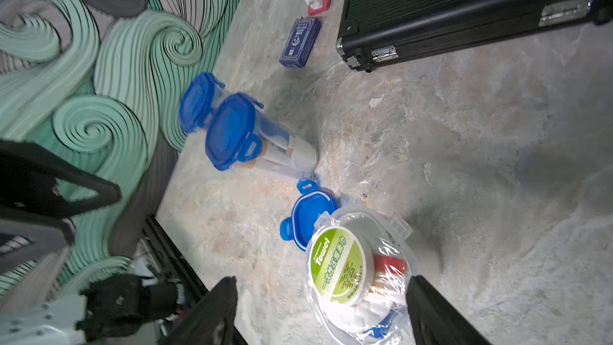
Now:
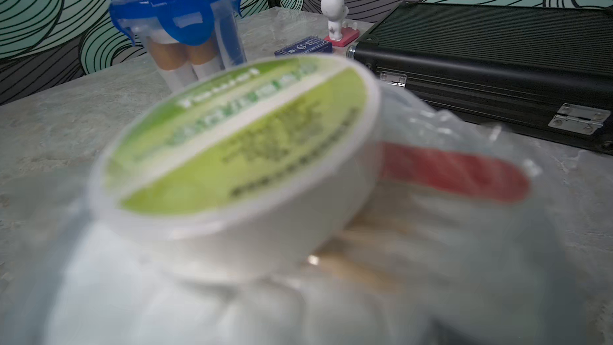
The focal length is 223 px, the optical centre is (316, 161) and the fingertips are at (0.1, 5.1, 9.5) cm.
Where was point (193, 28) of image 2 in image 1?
[254, 151]
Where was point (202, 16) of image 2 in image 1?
[255, 142]
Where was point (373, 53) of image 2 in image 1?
[358, 40]
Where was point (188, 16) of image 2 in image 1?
[249, 147]
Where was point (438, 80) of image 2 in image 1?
[422, 36]
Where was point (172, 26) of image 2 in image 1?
[246, 158]
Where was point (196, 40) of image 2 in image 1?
[256, 152]
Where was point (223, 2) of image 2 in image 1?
[256, 119]
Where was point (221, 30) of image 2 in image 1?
[262, 130]
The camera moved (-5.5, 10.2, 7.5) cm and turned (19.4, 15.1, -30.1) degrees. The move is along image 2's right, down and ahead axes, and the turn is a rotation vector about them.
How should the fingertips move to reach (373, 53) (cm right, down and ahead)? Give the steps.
In image 1: (358, 40)
Lens distortion: small
With the camera's turn undone = (358, 40) rotated by (-19.4, -15.1, 30.1) degrees = (329, 143)
Parallax in y = 143 - 53 = 90 px
Pixels from centre = 143 - 161 = -18 px
Depth = (focal length * move down - pixels from centre * move ahead) / parallax = (223 * 10.2 - (-18) * 7.5) / 90 = (2274.6 - (-135)) / 90 = 2409.6 / 90 = 26.8 cm
Right of the camera ≈ 6.8 cm
Down from the camera ≈ -12.0 cm
From the fingertips = (right, down, depth) - fingertips = (6.8, -12.0, 26.8) - (0.1, 5.1, 9.5) = (6.7, -17.1, 17.3) cm
If I closed now, would that point be between the fingertips? no
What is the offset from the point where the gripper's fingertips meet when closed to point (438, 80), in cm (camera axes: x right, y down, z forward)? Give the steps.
In image 1: (422, 36)
Lens distortion: small
With the camera's turn undone = (422, 36) rotated by (-19.4, -15.1, 30.1) degrees = (375, 169)
Parallax in y = 169 - 80 = 89 px
Pixels from centre = 169 - 161 = 8 px
Depth = (focal length * move down - pixels from centre * move ahead) / parallax = (223 * 10.2 - 8 * 7.5) / 89 = (2274.6 - 60) / 89 = 2214.6 / 89 = 24.9 cm
Right of the camera ≈ 13.6 cm
Down from the camera ≈ -8.4 cm
From the fingertips = (right, down, depth) - fingertips = (13.6, -8.4, 24.9) - (0.1, 5.1, 9.5) = (13.5, -13.5, 15.4) cm
If I closed now, would that point be between the fingertips? no
